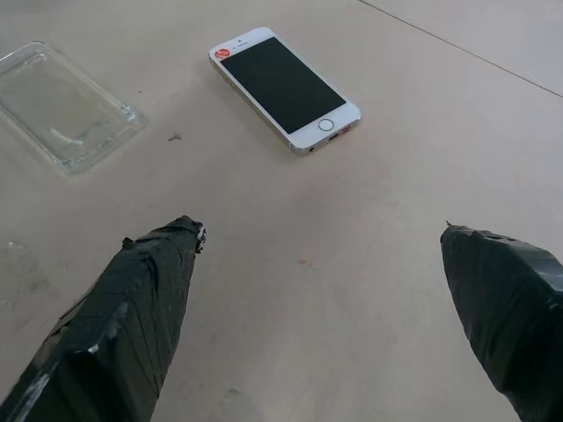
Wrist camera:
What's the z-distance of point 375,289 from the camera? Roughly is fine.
0.19 m.

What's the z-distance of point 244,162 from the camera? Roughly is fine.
0.23 m.

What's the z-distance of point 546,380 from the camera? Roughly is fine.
0.06 m.

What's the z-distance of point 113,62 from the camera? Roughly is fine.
0.27 m.

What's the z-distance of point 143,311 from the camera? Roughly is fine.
0.07 m.

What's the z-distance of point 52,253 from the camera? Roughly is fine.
0.20 m.

